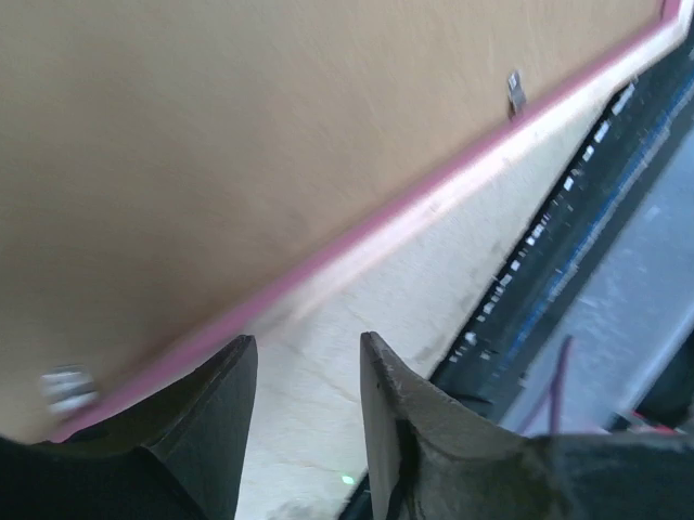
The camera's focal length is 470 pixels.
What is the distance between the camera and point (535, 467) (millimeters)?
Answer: 36 mm or so.
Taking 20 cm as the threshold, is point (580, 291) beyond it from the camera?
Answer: Yes.
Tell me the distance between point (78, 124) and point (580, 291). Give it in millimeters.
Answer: Estimated: 359 mm.
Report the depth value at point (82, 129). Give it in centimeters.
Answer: Looks like 11.5 cm.
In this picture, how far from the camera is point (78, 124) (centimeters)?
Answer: Estimated at 11.4 cm.
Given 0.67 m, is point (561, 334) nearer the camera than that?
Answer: Yes.
